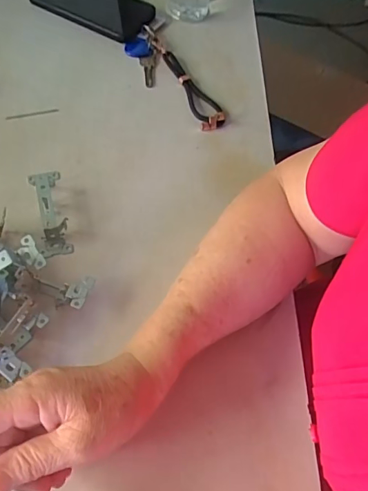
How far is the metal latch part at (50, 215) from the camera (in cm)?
44.7
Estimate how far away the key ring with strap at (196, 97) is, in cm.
54.6
